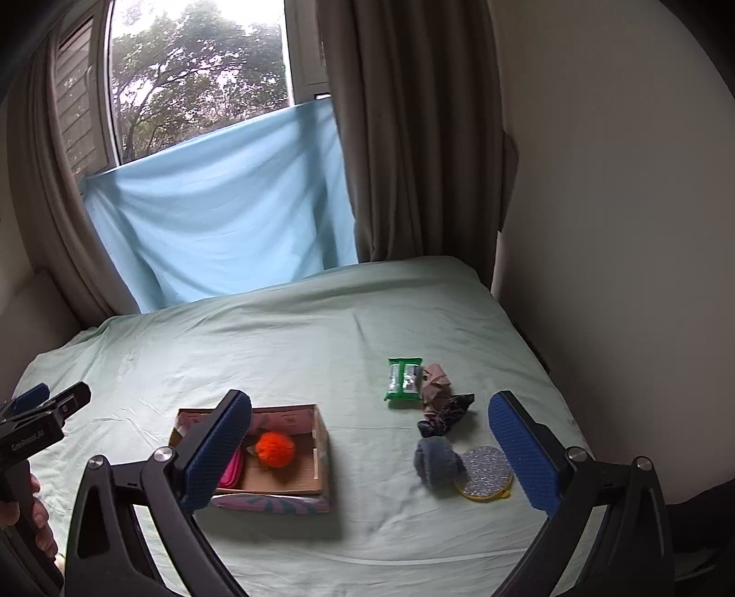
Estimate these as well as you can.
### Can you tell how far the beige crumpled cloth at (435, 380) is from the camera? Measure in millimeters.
562 mm.

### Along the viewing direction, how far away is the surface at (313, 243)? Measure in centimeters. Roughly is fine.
115 cm, roughly.

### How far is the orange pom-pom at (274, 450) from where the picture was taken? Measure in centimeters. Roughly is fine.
46 cm.

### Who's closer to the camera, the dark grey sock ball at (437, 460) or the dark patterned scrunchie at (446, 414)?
The dark grey sock ball is closer to the camera.

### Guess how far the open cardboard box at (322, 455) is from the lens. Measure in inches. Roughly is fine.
Around 17 in.

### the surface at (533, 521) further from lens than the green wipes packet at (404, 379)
No

